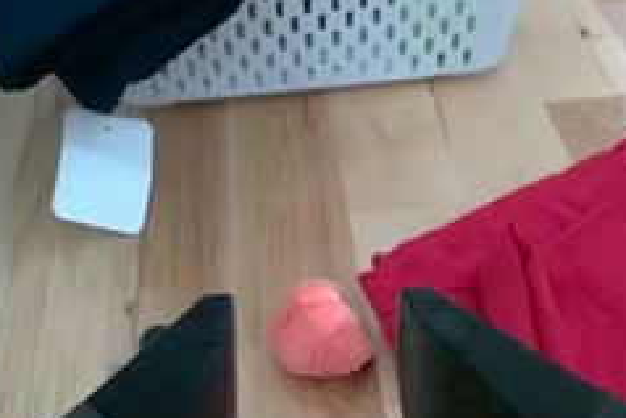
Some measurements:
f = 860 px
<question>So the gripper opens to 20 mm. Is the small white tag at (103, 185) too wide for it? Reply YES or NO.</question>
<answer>YES.</answer>
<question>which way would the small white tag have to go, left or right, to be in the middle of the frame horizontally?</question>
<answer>Right.</answer>
